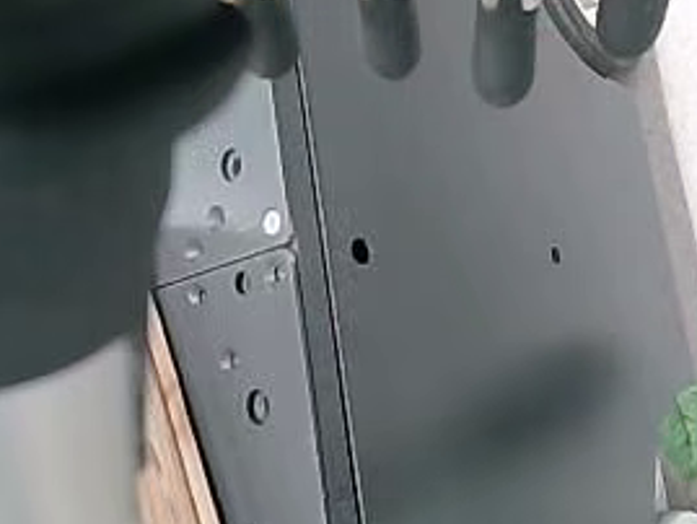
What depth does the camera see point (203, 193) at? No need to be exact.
33 centimetres
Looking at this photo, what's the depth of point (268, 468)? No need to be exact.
30 centimetres
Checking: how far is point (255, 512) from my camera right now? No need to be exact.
30 centimetres
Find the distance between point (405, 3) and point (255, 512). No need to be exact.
20 centimetres
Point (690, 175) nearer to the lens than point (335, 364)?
No
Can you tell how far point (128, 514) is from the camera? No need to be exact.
9 centimetres
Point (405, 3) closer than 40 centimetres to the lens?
Yes
